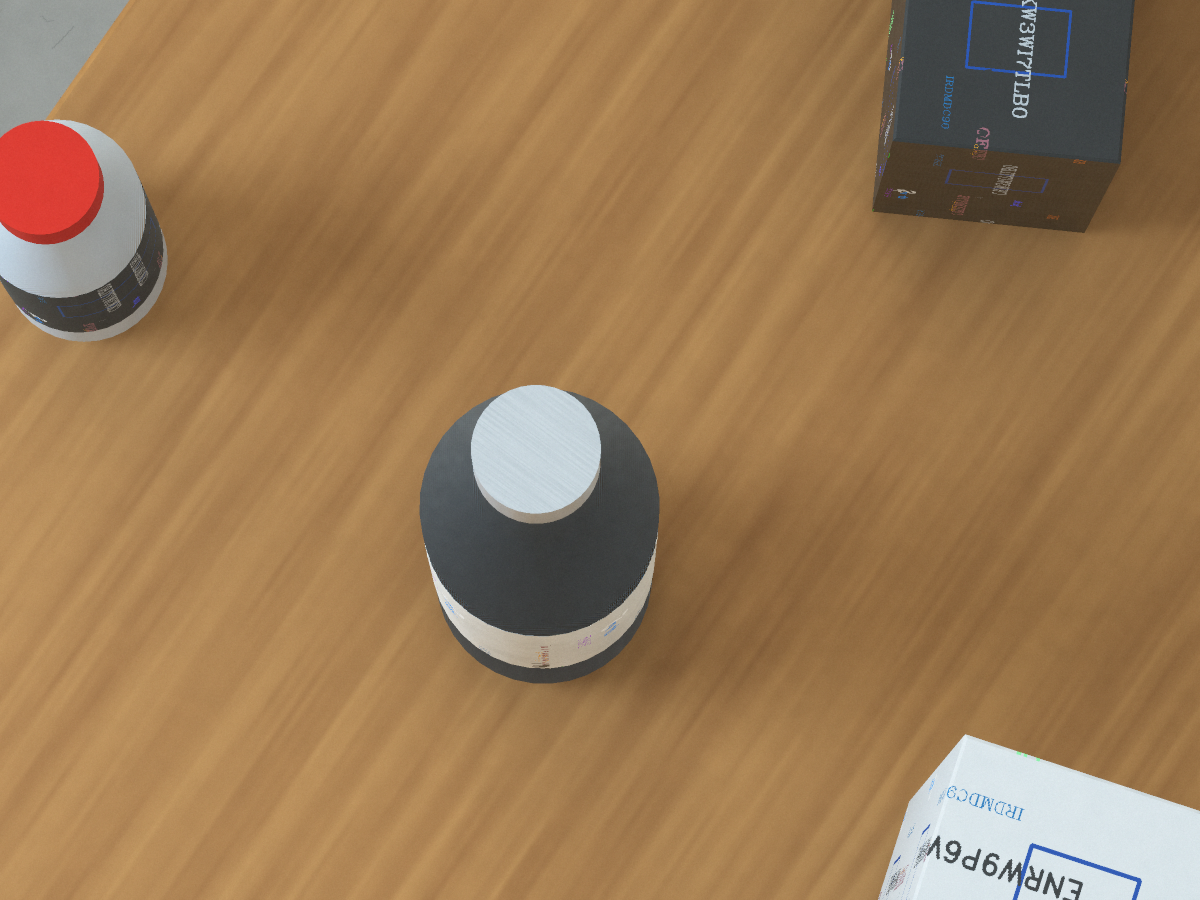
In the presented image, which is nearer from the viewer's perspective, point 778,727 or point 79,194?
point 79,194

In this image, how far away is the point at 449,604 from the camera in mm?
1248

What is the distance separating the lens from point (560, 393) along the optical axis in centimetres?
110.9

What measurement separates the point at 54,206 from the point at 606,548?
178 millimetres

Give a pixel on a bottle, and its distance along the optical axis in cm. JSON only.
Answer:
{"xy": [76, 231], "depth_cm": 124.4}

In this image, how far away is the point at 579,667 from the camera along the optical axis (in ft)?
4.283

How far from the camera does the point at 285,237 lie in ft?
4.427

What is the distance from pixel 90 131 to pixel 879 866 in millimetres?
295

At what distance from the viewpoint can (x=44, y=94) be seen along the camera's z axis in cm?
211.0

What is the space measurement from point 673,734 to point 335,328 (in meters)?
0.148

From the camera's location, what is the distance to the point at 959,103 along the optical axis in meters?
1.261

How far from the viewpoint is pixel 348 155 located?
1.353m

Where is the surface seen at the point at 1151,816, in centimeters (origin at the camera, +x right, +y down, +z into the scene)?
(12.9, 8.6, 112.7)

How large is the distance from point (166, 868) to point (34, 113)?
83.9 cm

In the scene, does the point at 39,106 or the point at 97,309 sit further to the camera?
the point at 39,106

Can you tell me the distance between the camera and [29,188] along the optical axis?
1.237 m

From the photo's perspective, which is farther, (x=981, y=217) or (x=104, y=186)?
(x=981, y=217)

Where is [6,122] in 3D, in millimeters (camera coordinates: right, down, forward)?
(-260, -144, 2108)
